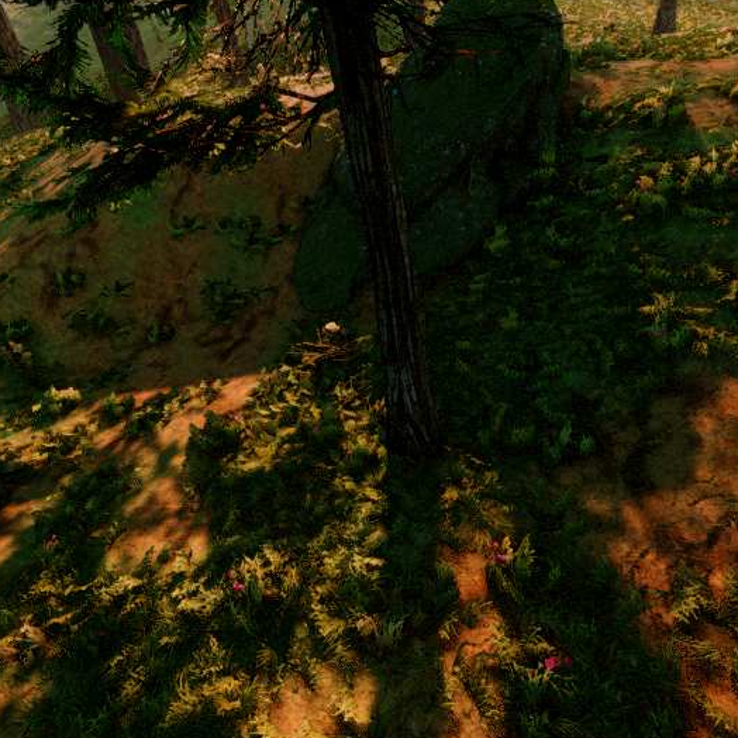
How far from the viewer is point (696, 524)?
4002 millimetres

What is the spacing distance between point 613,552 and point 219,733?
335 cm

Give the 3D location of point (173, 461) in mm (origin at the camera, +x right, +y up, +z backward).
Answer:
(-2624, -1215, -5990)

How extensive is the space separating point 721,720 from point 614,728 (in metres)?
0.62

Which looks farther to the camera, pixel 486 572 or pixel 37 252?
pixel 37 252

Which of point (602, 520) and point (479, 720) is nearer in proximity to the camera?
point (479, 720)

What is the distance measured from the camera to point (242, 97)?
410 cm

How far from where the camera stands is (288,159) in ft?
31.8

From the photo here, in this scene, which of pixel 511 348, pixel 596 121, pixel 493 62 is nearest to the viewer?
pixel 511 348

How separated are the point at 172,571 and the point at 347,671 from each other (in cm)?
202

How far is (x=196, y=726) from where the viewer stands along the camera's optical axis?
328 cm

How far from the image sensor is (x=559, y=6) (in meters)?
26.3

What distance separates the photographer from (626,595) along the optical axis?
3657 mm

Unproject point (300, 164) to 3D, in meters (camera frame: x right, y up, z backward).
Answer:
(-1.53, 4.56, -9.65)

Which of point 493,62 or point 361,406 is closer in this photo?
point 361,406

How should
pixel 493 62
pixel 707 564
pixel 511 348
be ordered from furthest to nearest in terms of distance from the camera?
pixel 493 62 → pixel 511 348 → pixel 707 564

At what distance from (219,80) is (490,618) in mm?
26438

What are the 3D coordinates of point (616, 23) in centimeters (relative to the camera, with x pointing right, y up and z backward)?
(1264, 1782, -2276)

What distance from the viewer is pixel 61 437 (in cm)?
675

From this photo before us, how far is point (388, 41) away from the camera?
81.9ft

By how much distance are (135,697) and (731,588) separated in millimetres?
4448

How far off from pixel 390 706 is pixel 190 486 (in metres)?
3.24

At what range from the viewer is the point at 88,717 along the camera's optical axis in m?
3.41
